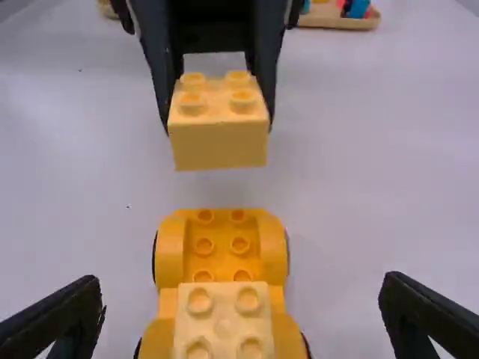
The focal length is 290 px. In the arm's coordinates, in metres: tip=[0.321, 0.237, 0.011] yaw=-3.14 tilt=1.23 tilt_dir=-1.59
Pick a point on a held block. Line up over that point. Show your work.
Held block: pixel (218, 143)
Spot straight below the gripper: (240, 302)
Offset right in the picture ≈ -0.010 m
Offset up in the picture ≈ 0.036 m
Picture right, in the arm's axes = (cos(yaw), sin(yaw)) = (cos(-3.14), sin(-3.14)) = (-1.000, -0.002)
Picture up, in the arm's axes = (-sin(yaw), cos(yaw)) = (0.002, -1.000)
Move = offset right × picture right + offset up × picture up = -0.010 × (-1.000, -0.002) + 0.036 × (0.002, -1.000) = (0.010, -0.036) m
Target = tip + move = (0.321, 0.237) + (0.010, -0.036) = (0.331, 0.201) m
Length of the move = √(0.010² + (-0.036)²) = 0.037 m
Lined up to begin with (within 0.02 m)? 0.037 ≥ 0.02, so no
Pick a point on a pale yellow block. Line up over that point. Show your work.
Pale yellow block: pixel (223, 318)
Spot straight below the gripper: (240, 302)
Offset right in the picture ≈ -0.006 m
Offset up in the picture ≈ -0.006 m
Picture right, in the arm's axes = (cos(yaw), sin(yaw)) = (cos(-3.14), sin(-3.14)) = (-1.000, -0.002)
Picture up, in the arm's axes = (-sin(yaw), cos(yaw)) = (0.002, -1.000)
Move = offset right × picture right + offset up × picture up = -0.006 × (-1.000, -0.002) + (-0.006) × (0.002, -1.000) = (0.006, 0.006) m
Target = tip + move = (0.321, 0.237) + (0.006, 0.006) = (0.327, 0.243) m
Length of the move = √(0.006² + 0.006²) = 0.008 m
Lined up to begin with (within 0.02 m)? 0.008 < 0.02, so yes
